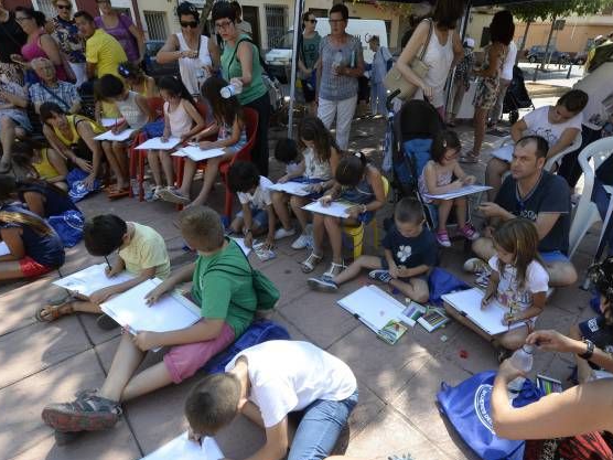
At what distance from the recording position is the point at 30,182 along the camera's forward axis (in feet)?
12.6

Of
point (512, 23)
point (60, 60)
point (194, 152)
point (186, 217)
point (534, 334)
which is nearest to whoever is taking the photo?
point (534, 334)

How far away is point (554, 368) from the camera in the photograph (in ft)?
7.09

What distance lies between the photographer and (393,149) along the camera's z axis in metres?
3.88

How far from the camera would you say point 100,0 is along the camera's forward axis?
558cm

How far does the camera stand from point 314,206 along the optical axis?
316 cm

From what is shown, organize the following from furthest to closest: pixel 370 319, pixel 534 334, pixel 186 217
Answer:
pixel 370 319 > pixel 186 217 > pixel 534 334

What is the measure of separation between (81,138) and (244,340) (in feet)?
13.6

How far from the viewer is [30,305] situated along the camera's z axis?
302 centimetres

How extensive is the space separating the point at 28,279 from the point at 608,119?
18.2ft

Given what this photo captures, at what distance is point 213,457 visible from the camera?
1786 mm

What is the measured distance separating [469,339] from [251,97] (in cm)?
332

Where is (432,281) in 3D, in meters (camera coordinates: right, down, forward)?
(0.96, 0.40, 2.88)

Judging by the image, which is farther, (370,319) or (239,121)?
(239,121)

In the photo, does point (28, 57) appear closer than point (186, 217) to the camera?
No

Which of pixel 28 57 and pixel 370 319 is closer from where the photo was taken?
pixel 370 319

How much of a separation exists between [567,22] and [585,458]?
133ft

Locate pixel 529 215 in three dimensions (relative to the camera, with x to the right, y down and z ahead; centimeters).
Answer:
(161, -10, 271)

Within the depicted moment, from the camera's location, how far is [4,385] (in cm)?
233

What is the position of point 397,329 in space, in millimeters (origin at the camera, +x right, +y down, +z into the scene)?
(607, 657, 2505)

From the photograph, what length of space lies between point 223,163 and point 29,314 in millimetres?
2199

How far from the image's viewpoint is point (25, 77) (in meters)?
5.91

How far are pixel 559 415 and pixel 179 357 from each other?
5.78 ft
